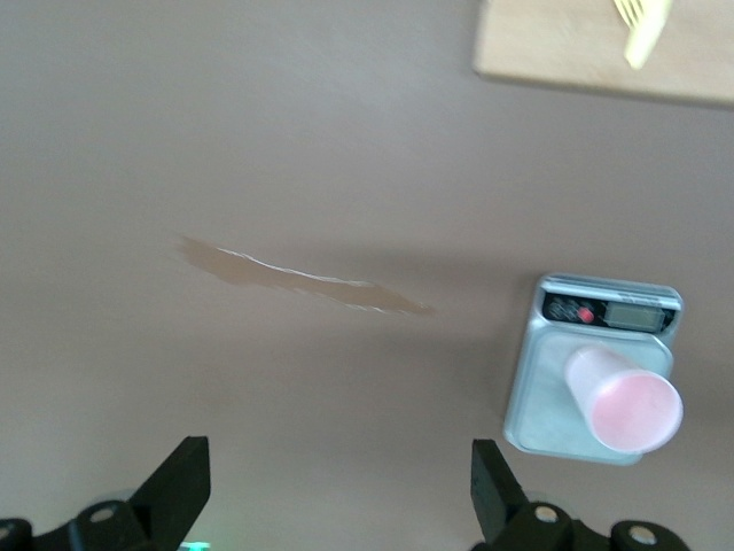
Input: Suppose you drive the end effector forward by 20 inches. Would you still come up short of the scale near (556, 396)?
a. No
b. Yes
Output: a
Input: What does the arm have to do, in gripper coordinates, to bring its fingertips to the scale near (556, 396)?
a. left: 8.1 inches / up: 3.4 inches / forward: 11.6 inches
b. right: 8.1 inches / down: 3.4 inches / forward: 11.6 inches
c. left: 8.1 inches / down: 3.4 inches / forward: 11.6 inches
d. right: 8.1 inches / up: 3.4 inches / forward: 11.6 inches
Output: b
